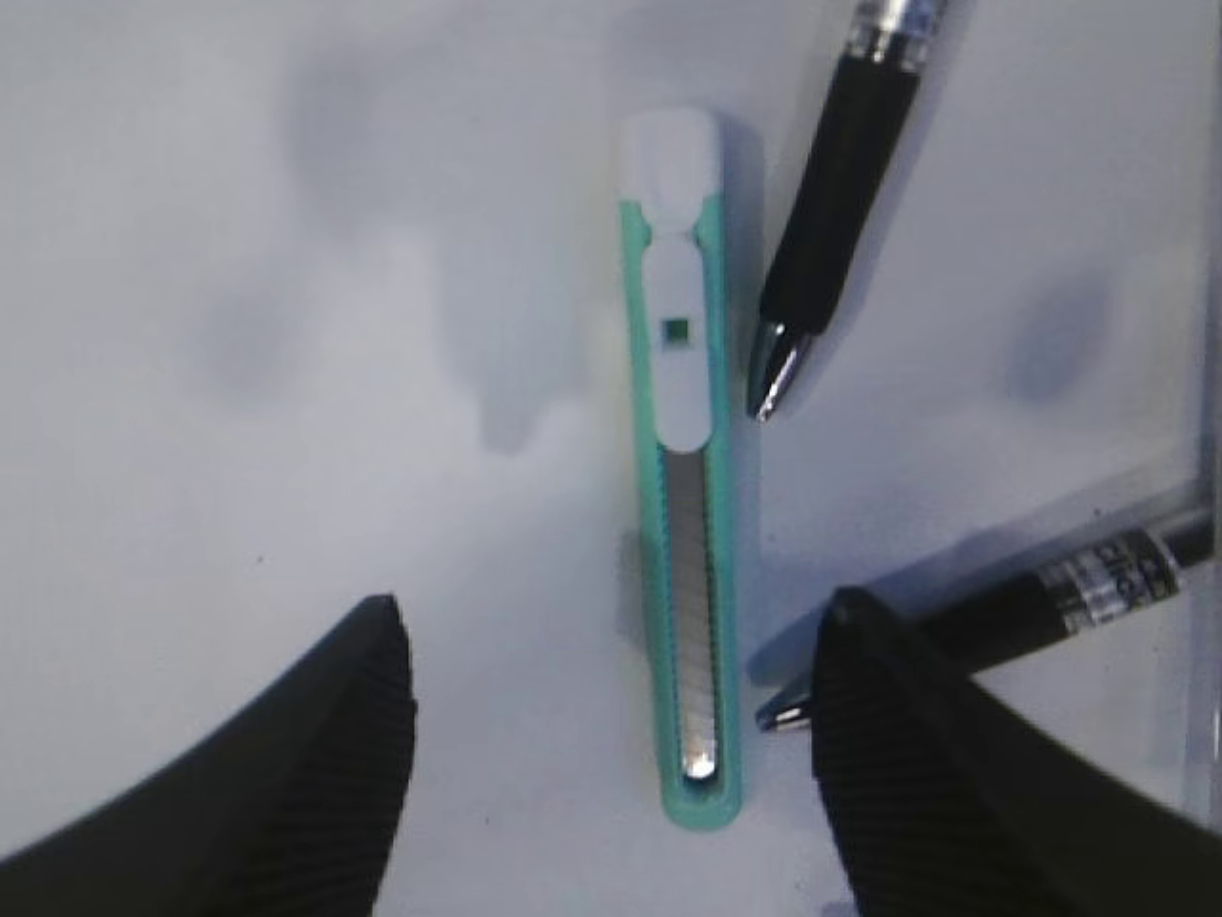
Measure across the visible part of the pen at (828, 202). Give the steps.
Real size ≈ 1.0 cm
Edge pixels: (799, 192), (866, 215)
Size in the image = √((866 − 799)² + (215 − 192)²) = 71 px
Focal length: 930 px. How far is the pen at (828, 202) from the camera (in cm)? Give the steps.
Depth = focal length × real size ÷ size in the image = 930 × 1.0 ÷ 71 = 13.1 cm
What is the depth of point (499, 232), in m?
0.149
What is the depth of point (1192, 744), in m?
0.174
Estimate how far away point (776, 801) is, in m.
0.182
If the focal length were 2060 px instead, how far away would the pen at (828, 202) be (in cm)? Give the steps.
Depth = focal length × real size ÷ size in the image = 2060 × 1.0 ÷ 71 = 29.0 cm
